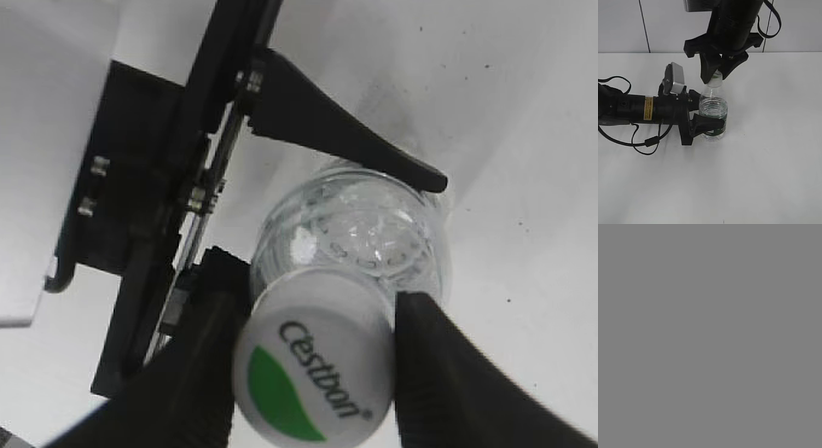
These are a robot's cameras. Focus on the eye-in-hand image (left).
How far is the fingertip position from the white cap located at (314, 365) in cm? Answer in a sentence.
That's about 1.7 cm.
